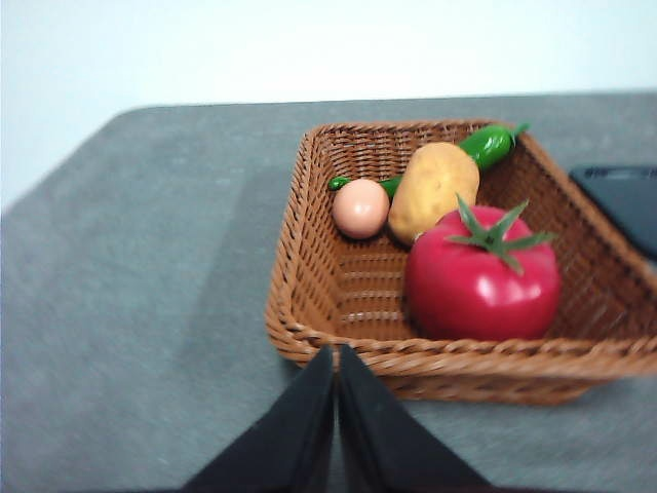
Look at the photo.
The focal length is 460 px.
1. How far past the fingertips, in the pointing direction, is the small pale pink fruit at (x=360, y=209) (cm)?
Approx. 22.1 centimetres.
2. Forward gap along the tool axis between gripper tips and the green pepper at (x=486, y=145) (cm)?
I'd say 28.7 centimetres.
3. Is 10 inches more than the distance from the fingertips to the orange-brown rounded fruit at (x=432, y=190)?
Yes
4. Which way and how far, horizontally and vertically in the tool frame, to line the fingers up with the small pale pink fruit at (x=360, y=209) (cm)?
Move the gripper 1.7 centimetres right and 2.1 centimetres down.
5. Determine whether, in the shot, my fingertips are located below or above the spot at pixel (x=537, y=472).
The fingertips appear above the spot at pixel (x=537, y=472) in the shot.
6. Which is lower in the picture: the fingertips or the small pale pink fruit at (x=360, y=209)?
The fingertips are lower in the picture.
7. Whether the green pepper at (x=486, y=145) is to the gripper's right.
Yes
